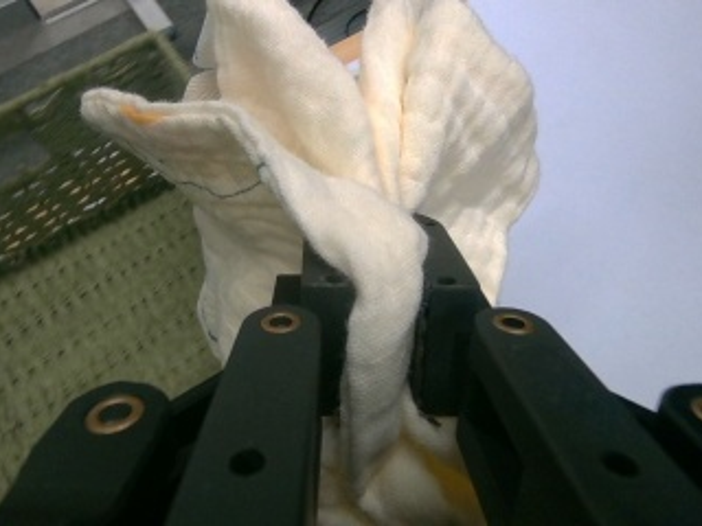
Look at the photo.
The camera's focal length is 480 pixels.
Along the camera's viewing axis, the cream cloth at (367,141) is 115 millimetres out.
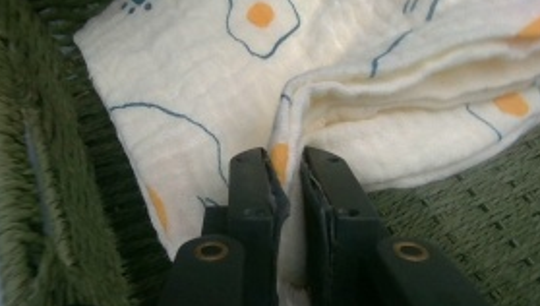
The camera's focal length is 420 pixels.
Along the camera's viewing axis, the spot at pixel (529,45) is 112 millimetres out.
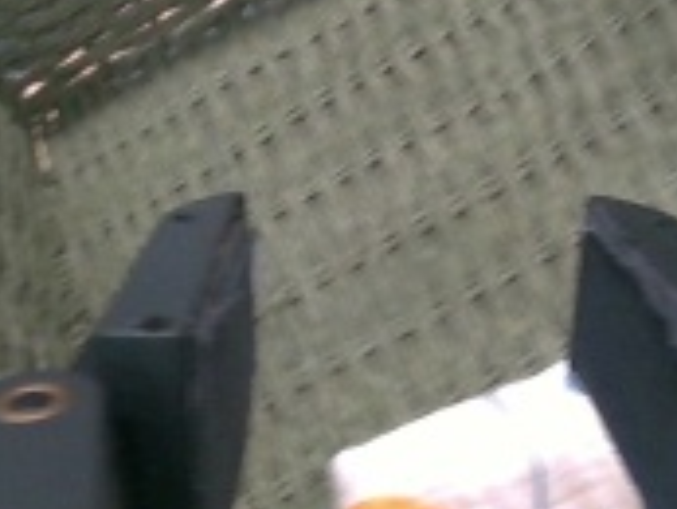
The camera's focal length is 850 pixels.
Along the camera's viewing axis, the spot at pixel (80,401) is 74 millimetres out.
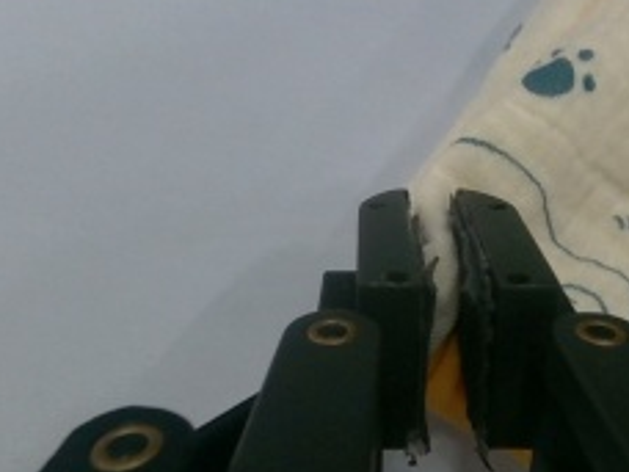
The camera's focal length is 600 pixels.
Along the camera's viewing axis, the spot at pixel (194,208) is 126 millimetres out.
